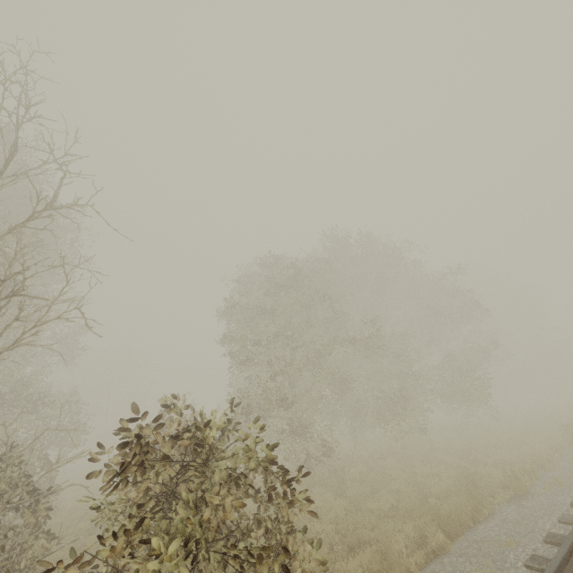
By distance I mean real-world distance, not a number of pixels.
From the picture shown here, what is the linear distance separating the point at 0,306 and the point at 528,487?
12.8 metres

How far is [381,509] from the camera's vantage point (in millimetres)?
8062

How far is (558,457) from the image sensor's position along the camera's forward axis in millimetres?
10266

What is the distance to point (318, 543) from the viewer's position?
4.17m

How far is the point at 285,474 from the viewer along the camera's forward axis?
4.10 meters

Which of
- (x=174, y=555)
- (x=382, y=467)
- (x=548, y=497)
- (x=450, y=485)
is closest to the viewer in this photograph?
(x=174, y=555)

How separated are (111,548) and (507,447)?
14855 millimetres

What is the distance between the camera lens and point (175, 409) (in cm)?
462

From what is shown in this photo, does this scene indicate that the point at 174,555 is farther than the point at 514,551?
No

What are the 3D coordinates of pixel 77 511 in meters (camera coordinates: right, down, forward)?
(-8.48, 9.13, 11.62)

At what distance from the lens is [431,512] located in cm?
690

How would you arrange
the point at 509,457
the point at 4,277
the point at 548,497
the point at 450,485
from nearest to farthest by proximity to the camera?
the point at 4,277 < the point at 548,497 < the point at 450,485 < the point at 509,457

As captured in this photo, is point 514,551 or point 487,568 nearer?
point 487,568

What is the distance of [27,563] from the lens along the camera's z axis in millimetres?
5879

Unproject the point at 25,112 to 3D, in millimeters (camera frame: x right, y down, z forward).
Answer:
(-5498, -3668, 6035)

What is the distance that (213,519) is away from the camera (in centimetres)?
339

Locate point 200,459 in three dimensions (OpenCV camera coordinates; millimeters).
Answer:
(-1273, 2553, 4223)

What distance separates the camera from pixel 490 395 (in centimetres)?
1598

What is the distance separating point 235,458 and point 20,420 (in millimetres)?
14664

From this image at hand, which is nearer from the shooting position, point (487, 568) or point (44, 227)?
point (487, 568)
